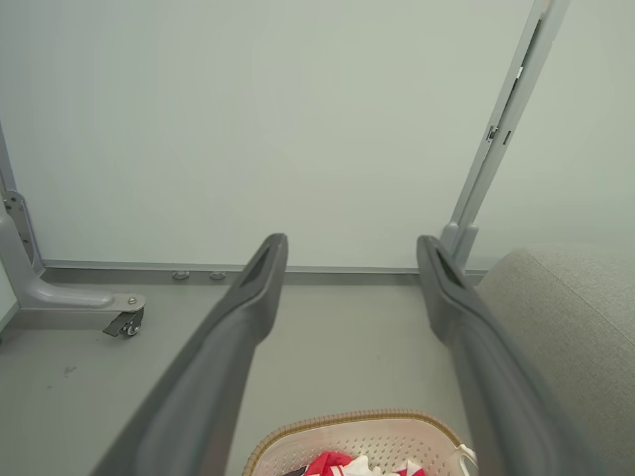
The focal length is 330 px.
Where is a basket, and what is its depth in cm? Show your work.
Pixel: (374, 439)
Edges: (258, 442), (462, 442)
Size in pixels = 462 - 258 = 204 px
True size ~ 26.3 cm
Depth = focal length * true size / size in pixels = 330 * 26.3 / 204 = 42.5 cm
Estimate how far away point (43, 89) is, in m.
0.500
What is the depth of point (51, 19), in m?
0.457
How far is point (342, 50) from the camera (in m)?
0.585
